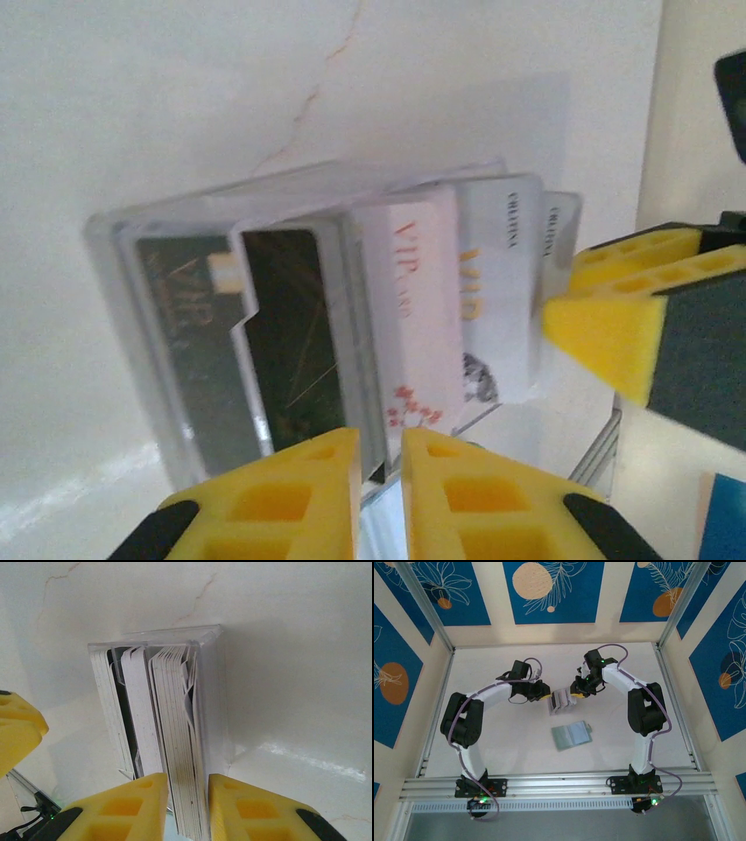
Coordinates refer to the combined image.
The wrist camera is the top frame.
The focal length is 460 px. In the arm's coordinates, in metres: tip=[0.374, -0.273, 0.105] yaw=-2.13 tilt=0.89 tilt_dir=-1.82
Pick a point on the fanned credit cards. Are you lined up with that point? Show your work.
Fanned credit cards: pixel (408, 315)
Where the gripper would land if it went straight down: (236, 380)
Gap right in the image ≈ 0.051 m
Gap up in the image ≈ 0.012 m
Image right, in the arm's axes = (cos(yaw), sin(yaw)) = (cos(-2.13), sin(-2.13)) = (-0.531, -0.848)
Image up, in the arm's axes = (-sin(yaw), cos(yaw)) = (0.848, -0.531)
Move = gap right × image right + gap up × image up = 0.051 × (-0.531, -0.848) + 0.012 × (0.848, -0.531) = (-0.017, -0.050) m
New position = tip + move = (0.374, -0.273) + (-0.017, -0.050) = (0.357, -0.323) m
Distance to move = √((-0.017)² + (-0.050)²) = 0.053 m
Lined up (within 0.02 m)? 0.053 ≥ 0.02, so no
